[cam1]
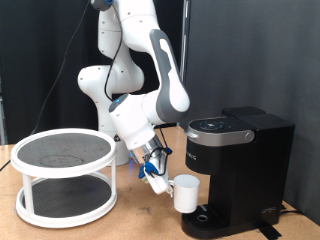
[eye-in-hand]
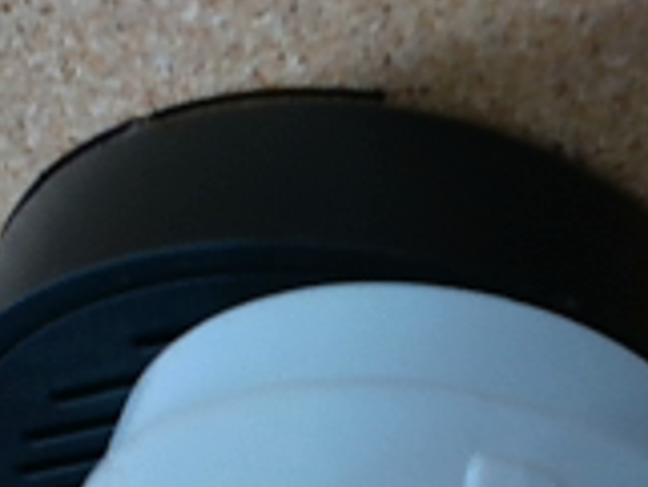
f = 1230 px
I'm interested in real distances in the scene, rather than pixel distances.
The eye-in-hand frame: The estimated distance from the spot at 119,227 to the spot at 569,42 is 6 cm.
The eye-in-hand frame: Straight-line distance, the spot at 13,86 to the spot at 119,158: 2 cm.
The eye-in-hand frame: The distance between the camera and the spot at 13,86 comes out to 17 cm.
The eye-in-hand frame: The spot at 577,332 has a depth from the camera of 14 cm.
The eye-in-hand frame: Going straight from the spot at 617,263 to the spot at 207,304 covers 5 cm.
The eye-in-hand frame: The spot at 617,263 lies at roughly 15 cm from the camera.
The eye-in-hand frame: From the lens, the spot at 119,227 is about 15 cm away.
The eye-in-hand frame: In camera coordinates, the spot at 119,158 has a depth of 17 cm.
